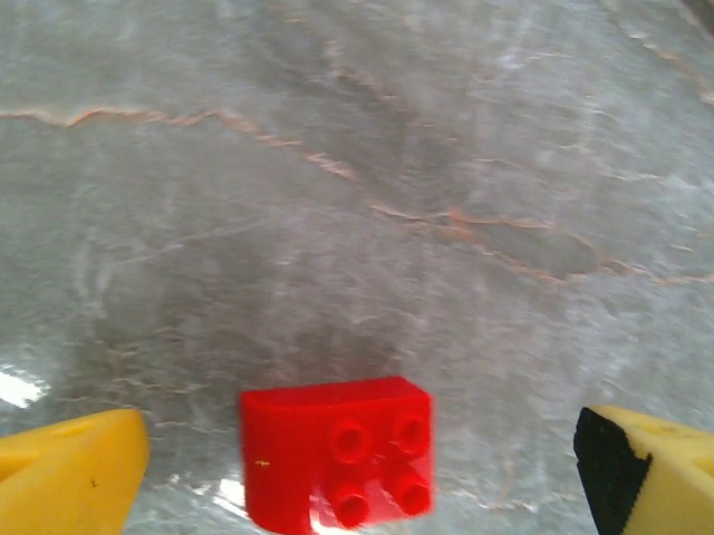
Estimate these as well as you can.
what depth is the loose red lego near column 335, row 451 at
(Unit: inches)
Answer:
Roughly 4.0in.
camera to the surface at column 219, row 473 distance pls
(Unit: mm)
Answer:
115mm, roughly.
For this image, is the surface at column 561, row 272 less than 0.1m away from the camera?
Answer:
nope
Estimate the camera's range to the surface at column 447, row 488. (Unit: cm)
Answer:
Roughly 13.6cm.
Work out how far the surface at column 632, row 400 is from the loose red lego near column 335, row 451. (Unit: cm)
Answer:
Just about 11.9cm.
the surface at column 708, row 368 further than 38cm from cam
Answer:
nope
